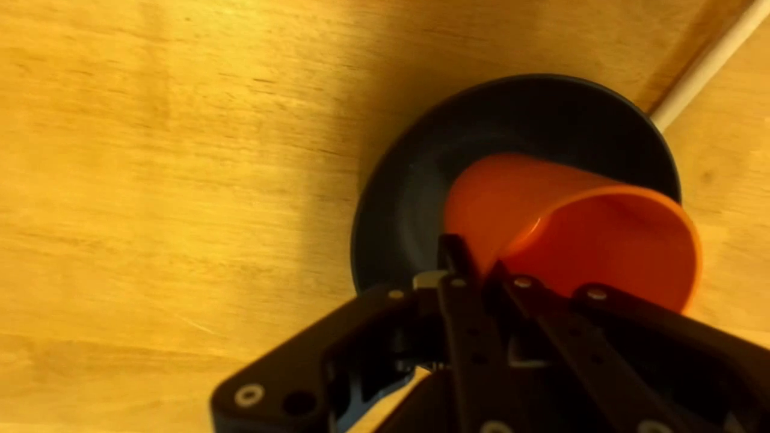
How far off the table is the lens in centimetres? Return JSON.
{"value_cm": 26.5}
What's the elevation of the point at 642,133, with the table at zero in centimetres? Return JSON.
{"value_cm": 6.0}
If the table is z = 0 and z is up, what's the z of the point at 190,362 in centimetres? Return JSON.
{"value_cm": 0.0}
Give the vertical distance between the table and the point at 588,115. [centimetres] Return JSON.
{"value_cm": 4.7}
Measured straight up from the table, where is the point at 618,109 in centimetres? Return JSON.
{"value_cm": 5.9}
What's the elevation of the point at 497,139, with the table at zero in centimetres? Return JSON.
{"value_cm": 2.0}
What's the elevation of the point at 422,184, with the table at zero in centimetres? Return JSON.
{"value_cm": 2.0}
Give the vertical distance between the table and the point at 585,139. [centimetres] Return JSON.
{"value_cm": 3.6}
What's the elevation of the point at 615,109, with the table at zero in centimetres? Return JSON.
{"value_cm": 5.8}
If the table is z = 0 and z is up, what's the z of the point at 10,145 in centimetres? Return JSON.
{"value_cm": 0.0}
